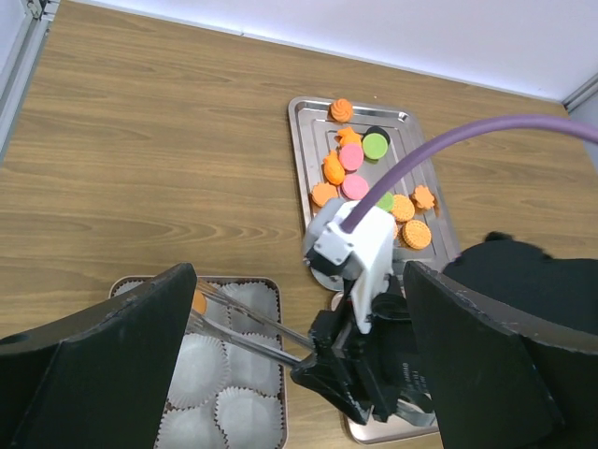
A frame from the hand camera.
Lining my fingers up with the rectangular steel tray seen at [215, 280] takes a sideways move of 0.103 m to the left.
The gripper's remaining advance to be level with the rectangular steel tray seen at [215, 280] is 0.151 m.
